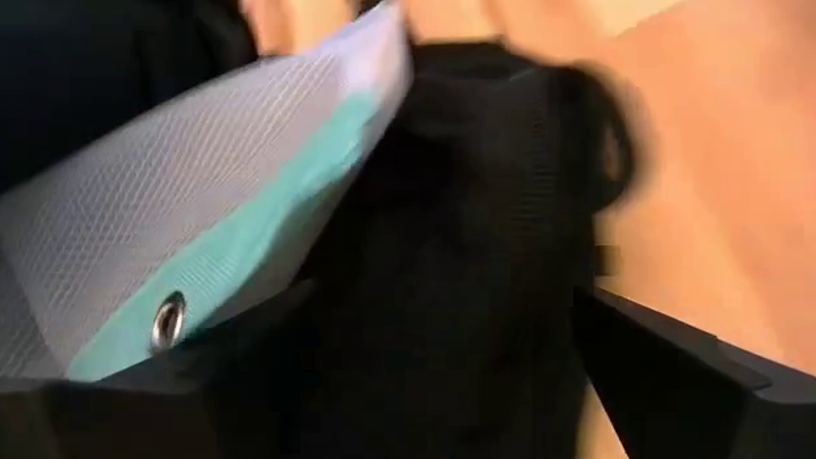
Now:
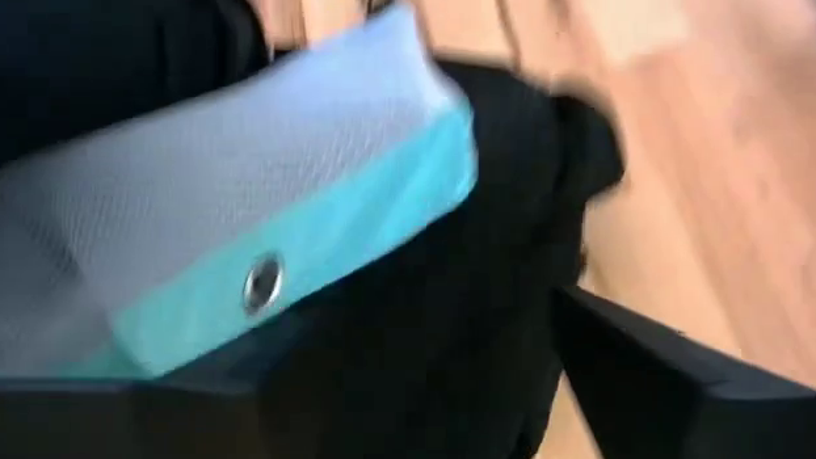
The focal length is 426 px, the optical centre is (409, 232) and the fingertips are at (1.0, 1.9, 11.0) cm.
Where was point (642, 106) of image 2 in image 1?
[648, 75]
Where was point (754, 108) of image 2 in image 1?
[787, 62]
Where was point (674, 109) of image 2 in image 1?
[687, 74]
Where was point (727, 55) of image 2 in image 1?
[747, 6]
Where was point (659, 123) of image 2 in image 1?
[670, 92]
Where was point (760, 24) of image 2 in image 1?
out of view
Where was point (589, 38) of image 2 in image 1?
[584, 10]
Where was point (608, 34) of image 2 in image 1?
[604, 5]
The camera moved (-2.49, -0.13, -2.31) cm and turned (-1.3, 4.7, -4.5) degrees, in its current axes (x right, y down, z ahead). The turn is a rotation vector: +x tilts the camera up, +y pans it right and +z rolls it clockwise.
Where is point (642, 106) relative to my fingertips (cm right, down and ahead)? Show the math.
In image 1: (648, 75)
Lens distortion: small
Without the rotation = (648, 75) rotated by (1.3, -4.7, 4.5) degrees = (617, 88)
Disparity in x = 617 − 642 = -25 px
Pixels from centre = 617 − 409 = 208 px
Depth = (focal length × move right − pixels from centre × move ahead) ÷ disparity = (426 × (-2.49) − 208 × (-2.31)) ÷ (-25) = (-1060.74 − (-480.48)) ÷ (-25) = -580.26 ÷ (-25) = 23.2 cm
Right of the camera = (x − centre x) × depth ÷ focal length = (642 − 409) × 23.2 ÷ 426 = 12.7 cm
Down from the camera = (y − centre y) × depth ÷ focal length = (106 − 232) × 23.2 ÷ 426 = -6.9 cm
From the fingertips = (right, down, depth) − fingertips = (12.7, -6.9, 23.2) − (1.0, 1.9, 11.0) = (11.7, -8.8, 12.2) cm
Is that point where the fingertips would close? no
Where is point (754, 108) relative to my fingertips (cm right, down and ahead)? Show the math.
In image 1: (787, 62)
Lens distortion: small
Without the rotation = (787, 62) rotated by (1.3, -4.7, 4.5) degrees = (743, 90)
Disparity in y = 90 − 108 = -18 px
Pixels from centre = 90 − 232 = -142 px
Depth = (focal length × move down − pixels from centre × move ahead) ÷ disparity = (426 × (-0.13) − (-142) × (-2.31)) ÷ (-18) = (-55.38 − 328.02) ÷ (-18) = -383.4 ÷ (-18) = 21.3 cm
Right of the camera ≈ 17.6 cm
Down from the camera ≈ -6.3 cm
From the fingertips = (right, down, depth) − fingertips = (17.6, -6.3, 21.3) − (1.0, 1.9, 11.0) = (16.6, -8.2, 10.3) cm
Is that point where the fingertips would close? no
